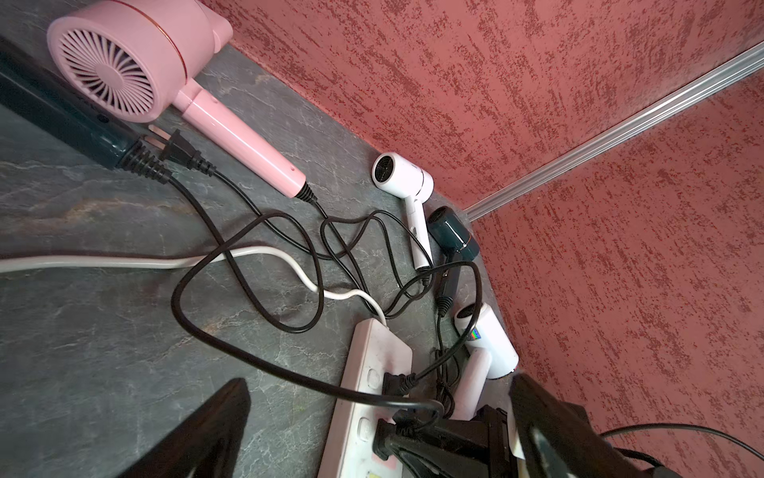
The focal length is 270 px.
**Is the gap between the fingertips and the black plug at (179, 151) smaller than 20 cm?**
No.

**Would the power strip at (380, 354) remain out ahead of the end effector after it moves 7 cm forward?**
Yes.

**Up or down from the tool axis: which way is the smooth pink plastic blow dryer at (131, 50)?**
Up.

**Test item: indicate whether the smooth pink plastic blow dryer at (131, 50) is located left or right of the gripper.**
Left.

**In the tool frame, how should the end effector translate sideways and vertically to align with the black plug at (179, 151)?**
17.1 cm left and 4.5 cm up.

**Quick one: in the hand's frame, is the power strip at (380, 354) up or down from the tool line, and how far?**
15.3 cm down.

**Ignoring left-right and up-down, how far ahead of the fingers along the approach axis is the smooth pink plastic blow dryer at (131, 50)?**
16.0 cm.

